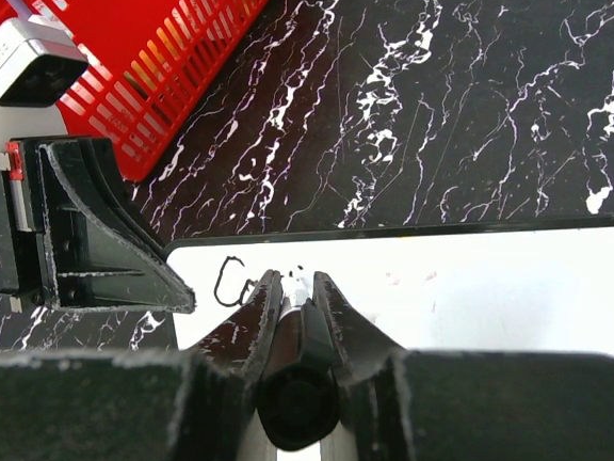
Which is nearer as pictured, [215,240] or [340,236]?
[340,236]

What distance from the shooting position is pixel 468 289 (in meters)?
0.205

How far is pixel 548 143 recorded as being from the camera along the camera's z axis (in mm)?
359

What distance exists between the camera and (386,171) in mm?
398

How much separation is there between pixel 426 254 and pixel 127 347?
0.318 metres

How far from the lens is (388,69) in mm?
457

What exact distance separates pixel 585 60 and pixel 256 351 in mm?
442

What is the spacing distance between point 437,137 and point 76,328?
412 millimetres

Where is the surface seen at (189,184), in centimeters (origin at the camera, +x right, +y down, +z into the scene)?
(-13.4, -5.3, 47.3)

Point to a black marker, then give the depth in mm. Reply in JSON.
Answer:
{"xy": [299, 366], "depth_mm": 76}

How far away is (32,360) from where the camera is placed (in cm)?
3.4

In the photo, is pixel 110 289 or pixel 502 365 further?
pixel 110 289

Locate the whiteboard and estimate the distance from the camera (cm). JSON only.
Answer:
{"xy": [471, 291], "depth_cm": 20.5}

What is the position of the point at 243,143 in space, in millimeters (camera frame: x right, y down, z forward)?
(-72, -99, 475)

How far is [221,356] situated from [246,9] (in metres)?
0.565

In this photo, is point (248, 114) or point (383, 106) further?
point (248, 114)

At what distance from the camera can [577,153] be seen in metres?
0.347

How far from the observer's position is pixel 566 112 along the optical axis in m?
0.367

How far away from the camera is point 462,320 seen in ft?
0.683
